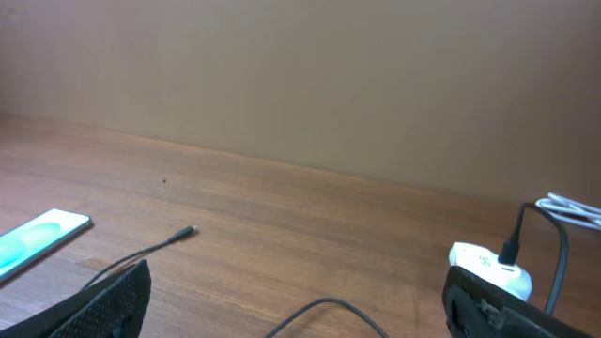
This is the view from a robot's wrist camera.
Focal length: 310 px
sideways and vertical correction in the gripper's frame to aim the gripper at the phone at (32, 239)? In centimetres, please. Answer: 32.5 left / 16.1 down
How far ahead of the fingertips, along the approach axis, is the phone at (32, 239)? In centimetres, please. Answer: 22.4
